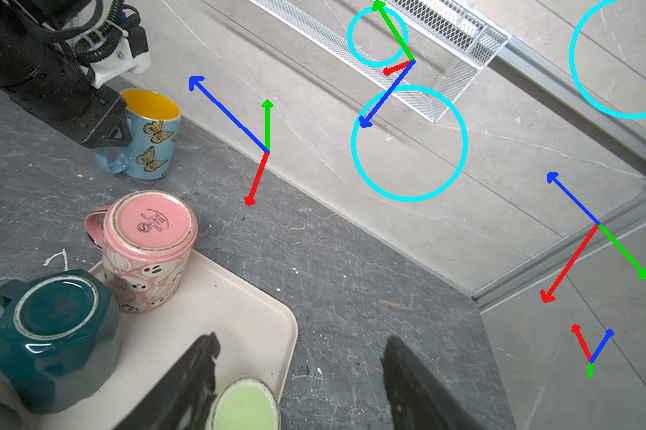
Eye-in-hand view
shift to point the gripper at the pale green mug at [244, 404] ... left by 44 mm, down by 154 mm
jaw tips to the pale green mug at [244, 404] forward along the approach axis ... 60 mm
